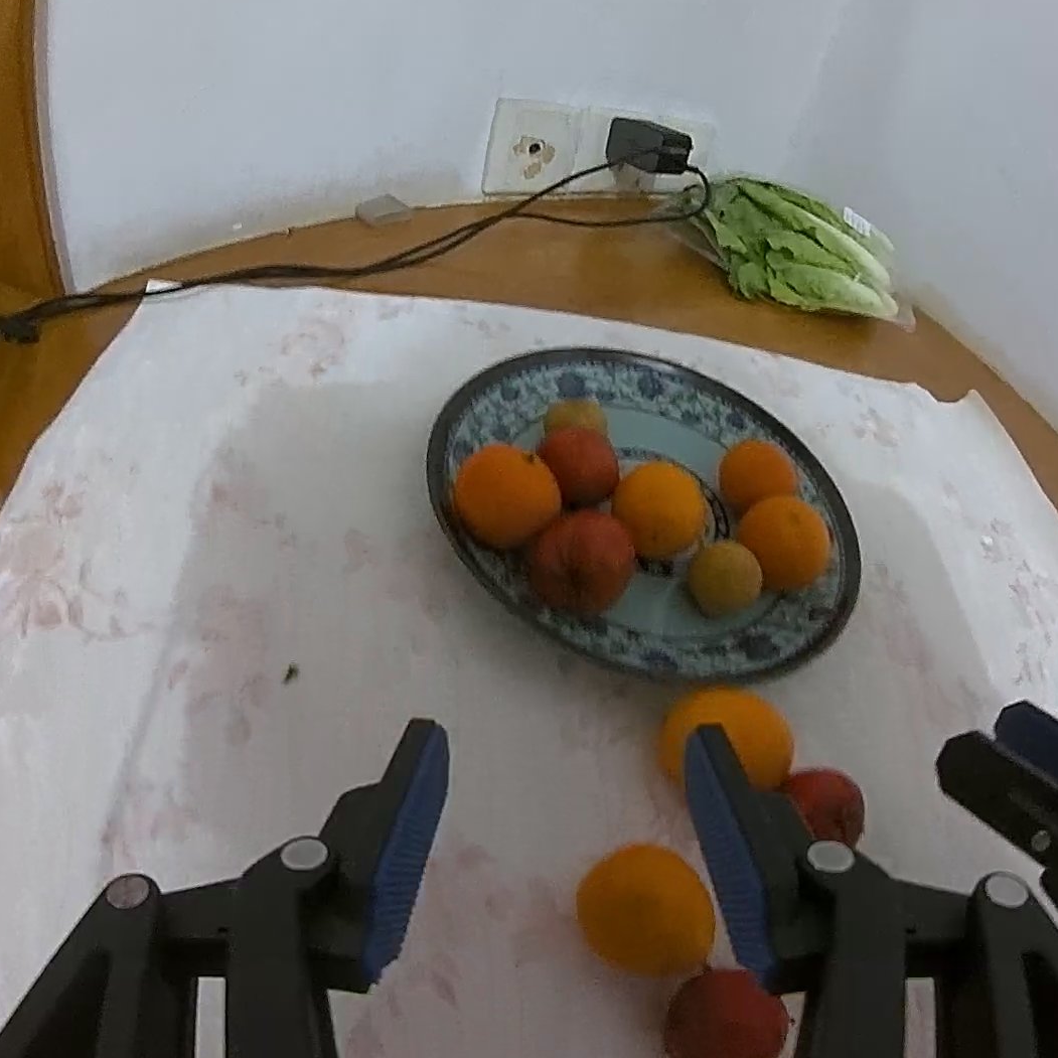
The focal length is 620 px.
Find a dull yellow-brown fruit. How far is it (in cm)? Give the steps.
Position in the image: (724, 574)
Edges: (710, 544), (738, 610)
Span in pixels = sqrt((738 - 710)**2 + (610 - 544)**2) = 72 px
Actual span ~ 2.4 cm
Distance = focal length * actual span / span in pixels = 620 * 2.4 / 72 = 20.7 cm
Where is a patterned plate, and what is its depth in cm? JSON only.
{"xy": [673, 415], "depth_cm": 28.2}
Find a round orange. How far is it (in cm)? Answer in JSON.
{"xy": [785, 533], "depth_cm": 21.1}
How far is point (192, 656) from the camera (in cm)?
16.6
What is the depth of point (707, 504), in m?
0.253
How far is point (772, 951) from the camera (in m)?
0.063
